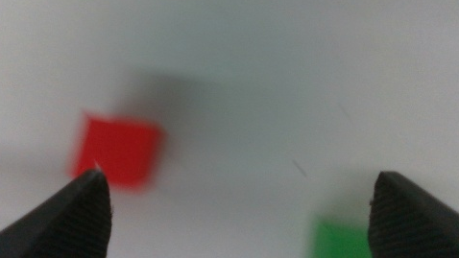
### Operator check: the blurred red cube at column 117, row 149 left or right of TCP?
Left.

### How far ahead along the tool axis is the blurred red cube at column 117, row 149 from the TCP?
15.8 cm.

